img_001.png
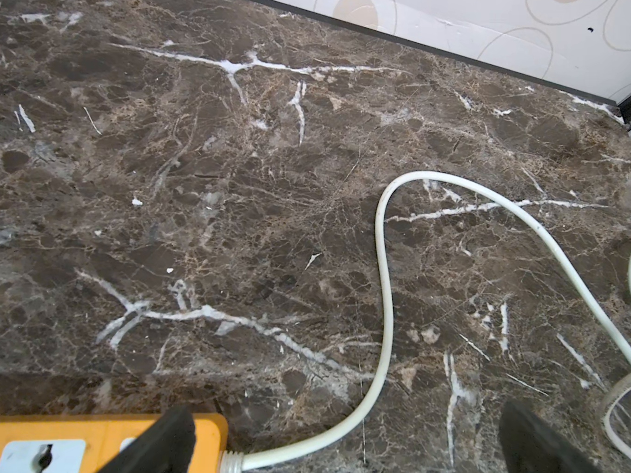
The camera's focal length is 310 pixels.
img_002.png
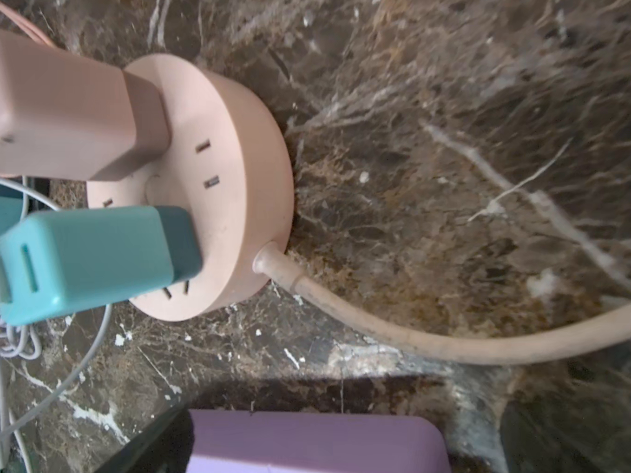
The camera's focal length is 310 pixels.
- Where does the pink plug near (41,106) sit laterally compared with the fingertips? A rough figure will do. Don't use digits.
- Three inches left
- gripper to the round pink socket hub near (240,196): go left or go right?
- Left
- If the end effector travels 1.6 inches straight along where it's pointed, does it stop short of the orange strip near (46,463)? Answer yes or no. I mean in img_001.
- No
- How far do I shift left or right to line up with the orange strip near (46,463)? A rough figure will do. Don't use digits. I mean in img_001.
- Six inches left
